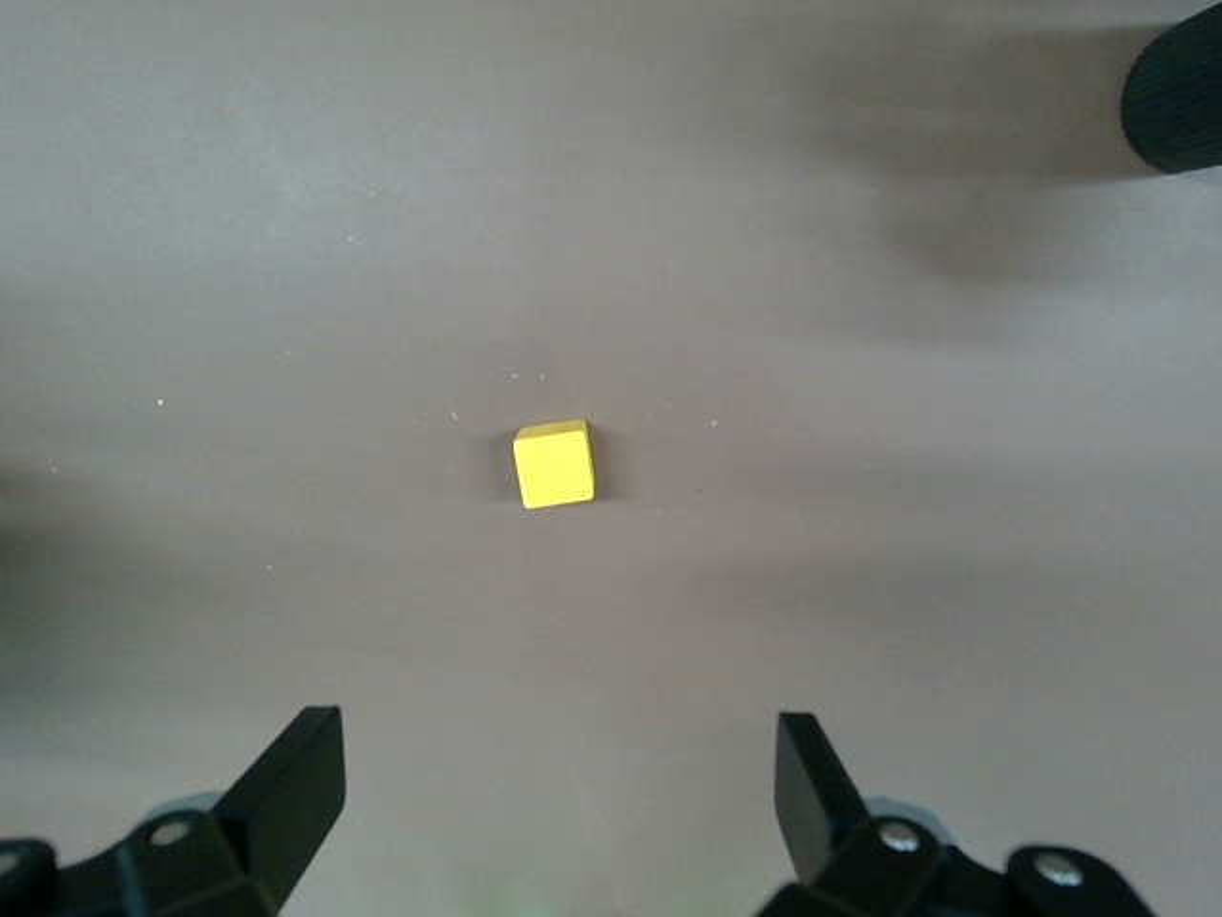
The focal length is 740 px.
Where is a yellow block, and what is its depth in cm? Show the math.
Location: (554, 459)
Opposite edges: (548, 425), (559, 503)
Span in the image = sqrt((559 - 548)^2 + (503 - 425)^2) = 79 px
Physical span ≈ 5.4 cm
Depth = focal length * physical span / span in the image = 740 * 5.4 / 79 = 50.6 cm
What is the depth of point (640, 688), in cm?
60.2
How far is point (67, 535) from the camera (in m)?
0.57
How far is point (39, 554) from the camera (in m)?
0.58
